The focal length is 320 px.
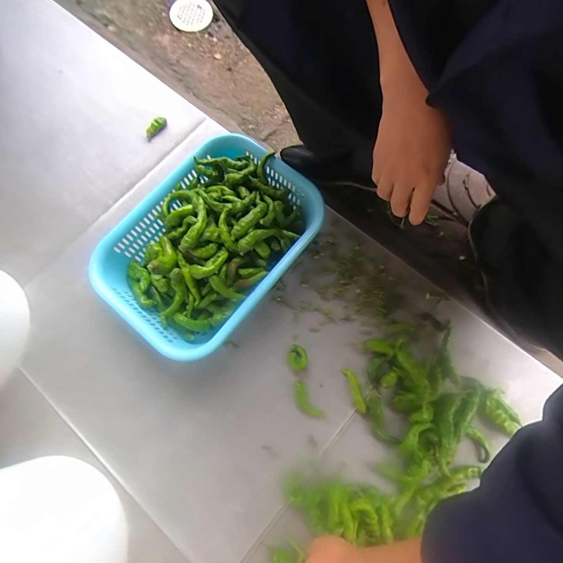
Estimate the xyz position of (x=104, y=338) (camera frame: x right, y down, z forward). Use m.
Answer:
(-0.301, 0.096, 0.548)

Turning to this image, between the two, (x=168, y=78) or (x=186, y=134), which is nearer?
(x=186, y=134)

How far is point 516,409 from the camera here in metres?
0.511

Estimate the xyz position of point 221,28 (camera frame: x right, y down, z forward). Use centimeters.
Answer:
(-15.0, -63.1, 80.6)

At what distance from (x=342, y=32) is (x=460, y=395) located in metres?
0.542

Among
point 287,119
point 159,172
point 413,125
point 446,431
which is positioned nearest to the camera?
point 413,125

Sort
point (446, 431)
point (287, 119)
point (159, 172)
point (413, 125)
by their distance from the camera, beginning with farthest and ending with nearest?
1. point (287, 119)
2. point (159, 172)
3. point (446, 431)
4. point (413, 125)

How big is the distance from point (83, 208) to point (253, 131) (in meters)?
0.381

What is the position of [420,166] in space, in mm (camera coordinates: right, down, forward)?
(150, -124, 348)

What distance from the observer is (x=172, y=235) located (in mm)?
517

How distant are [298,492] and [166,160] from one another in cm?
62.6

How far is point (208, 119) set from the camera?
0.645m

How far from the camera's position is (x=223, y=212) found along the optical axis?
0.501 m

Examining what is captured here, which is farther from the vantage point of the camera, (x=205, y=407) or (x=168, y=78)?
(x=168, y=78)

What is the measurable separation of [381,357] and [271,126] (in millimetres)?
537

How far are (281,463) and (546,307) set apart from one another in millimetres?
425

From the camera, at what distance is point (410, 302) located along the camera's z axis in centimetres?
56.9

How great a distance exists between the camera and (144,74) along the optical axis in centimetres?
99.2

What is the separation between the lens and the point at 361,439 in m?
0.511

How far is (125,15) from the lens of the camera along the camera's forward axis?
795mm

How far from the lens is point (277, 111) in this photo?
72.8 cm

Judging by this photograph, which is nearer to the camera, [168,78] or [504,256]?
[504,256]

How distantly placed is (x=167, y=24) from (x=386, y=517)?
1.100 m
